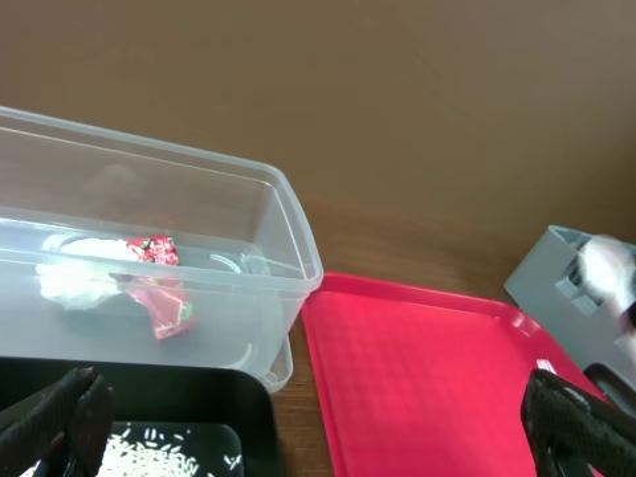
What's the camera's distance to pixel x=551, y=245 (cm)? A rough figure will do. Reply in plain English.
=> The camera is separated from pixel x=551, y=245 by 54 cm.
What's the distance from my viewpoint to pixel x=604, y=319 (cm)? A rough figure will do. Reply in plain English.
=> Pixel x=604, y=319 sits 45 cm from the camera.
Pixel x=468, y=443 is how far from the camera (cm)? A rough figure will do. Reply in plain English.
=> Pixel x=468, y=443 sits 33 cm from the camera.
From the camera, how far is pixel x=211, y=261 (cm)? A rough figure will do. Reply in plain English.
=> In camera coordinates, pixel x=211, y=261 has a depth of 41 cm.
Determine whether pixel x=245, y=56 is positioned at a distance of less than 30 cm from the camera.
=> No
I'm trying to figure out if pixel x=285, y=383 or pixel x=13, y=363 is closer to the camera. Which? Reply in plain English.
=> Measured from the camera, the closer of pixel x=285, y=383 and pixel x=13, y=363 is pixel x=13, y=363.
